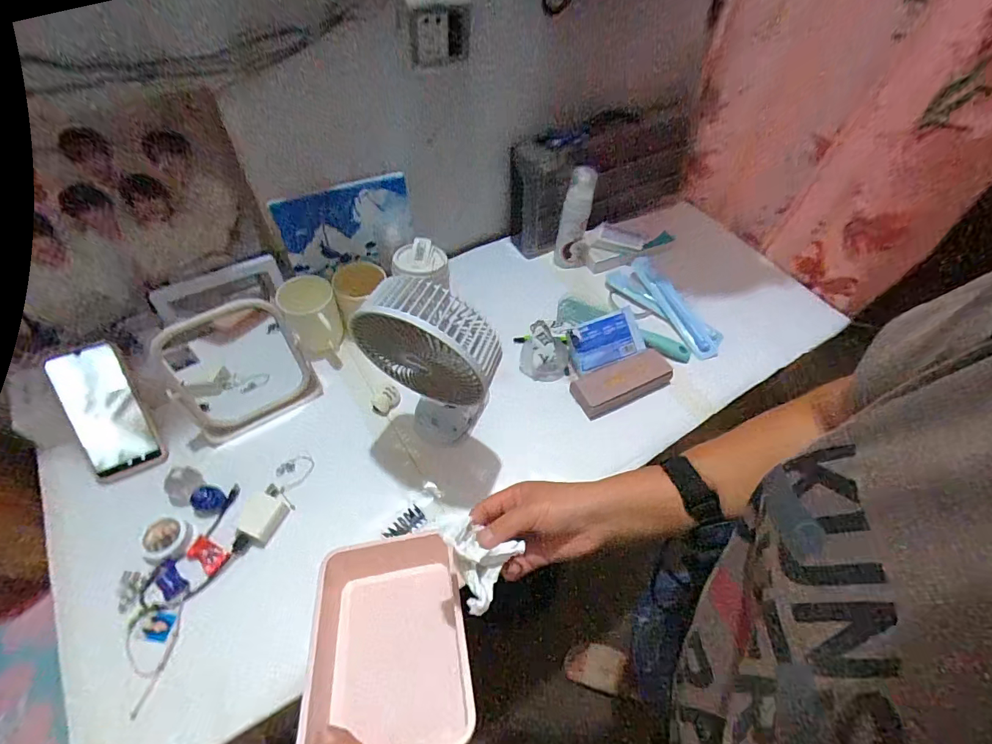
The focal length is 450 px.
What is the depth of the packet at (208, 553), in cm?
54.2
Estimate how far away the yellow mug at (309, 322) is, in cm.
70.7
